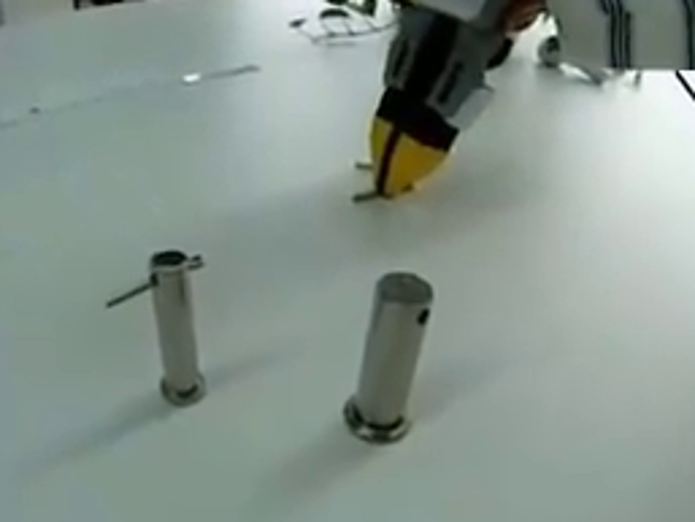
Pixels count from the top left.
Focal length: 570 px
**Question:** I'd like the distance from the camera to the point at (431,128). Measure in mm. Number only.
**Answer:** 344

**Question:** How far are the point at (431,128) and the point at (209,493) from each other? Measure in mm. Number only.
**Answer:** 250

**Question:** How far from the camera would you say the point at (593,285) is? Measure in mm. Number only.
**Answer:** 324

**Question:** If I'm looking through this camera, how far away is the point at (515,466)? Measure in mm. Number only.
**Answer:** 208

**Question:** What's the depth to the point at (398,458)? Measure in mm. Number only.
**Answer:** 206

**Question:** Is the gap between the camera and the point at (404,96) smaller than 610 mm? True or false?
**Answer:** True

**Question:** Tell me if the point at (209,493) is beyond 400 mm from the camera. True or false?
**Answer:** False

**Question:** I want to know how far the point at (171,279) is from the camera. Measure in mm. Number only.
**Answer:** 185

